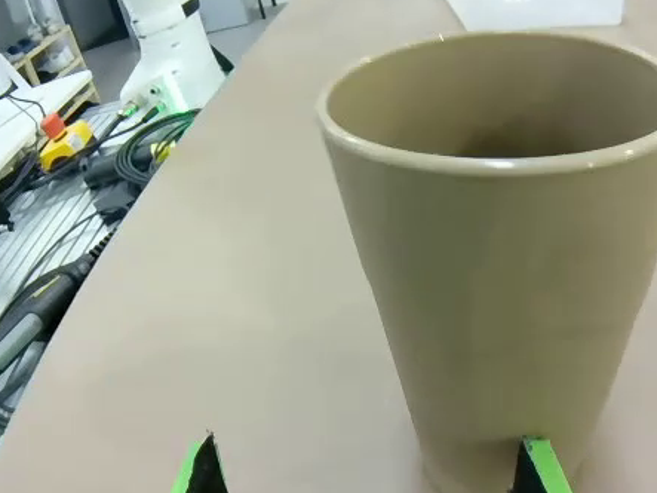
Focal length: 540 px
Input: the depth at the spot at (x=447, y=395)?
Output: 13.7 centimetres
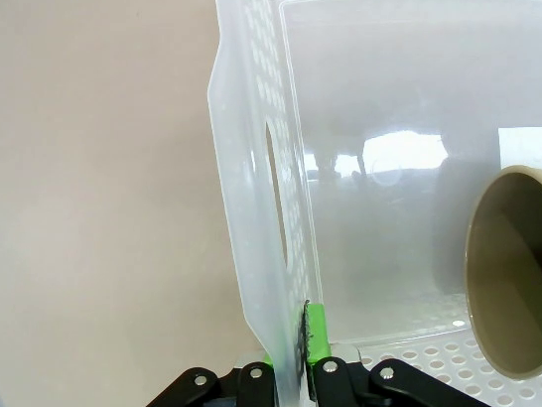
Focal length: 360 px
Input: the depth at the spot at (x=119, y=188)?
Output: 22.0 centimetres
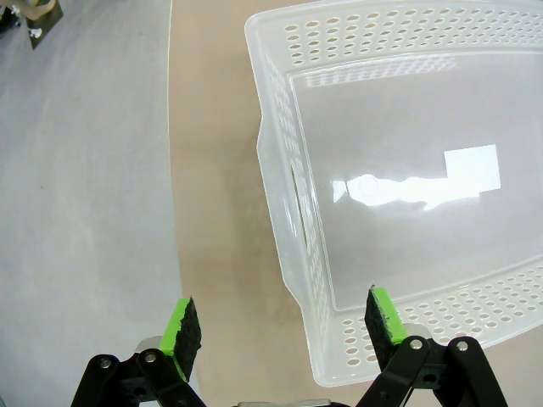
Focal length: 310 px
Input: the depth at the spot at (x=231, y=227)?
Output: 23.2 centimetres
